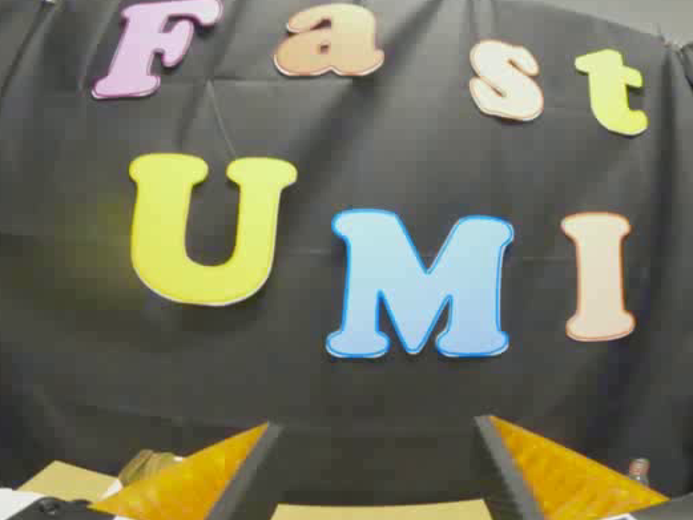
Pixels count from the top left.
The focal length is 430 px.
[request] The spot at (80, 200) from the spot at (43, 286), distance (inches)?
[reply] 9.3 in
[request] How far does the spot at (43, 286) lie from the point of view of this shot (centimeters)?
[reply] 77.7 cm
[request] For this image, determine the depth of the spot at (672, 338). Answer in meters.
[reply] 0.662 m
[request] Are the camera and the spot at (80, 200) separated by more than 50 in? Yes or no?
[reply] no
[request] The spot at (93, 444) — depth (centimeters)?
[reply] 75.6 cm
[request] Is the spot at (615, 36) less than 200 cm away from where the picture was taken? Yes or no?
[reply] yes
